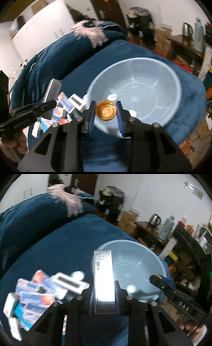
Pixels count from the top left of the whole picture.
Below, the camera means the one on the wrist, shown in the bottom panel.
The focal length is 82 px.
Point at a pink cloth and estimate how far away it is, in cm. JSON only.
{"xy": [69, 199], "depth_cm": 44.4}
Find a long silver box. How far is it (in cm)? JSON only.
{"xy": [104, 274], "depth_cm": 11.4}
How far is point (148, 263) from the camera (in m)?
0.328
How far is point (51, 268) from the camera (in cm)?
29.6
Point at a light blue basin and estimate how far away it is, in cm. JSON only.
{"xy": [140, 266], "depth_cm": 35.1}
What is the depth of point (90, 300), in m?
0.077
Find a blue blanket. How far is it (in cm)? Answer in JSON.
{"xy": [59, 243], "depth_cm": 40.3}
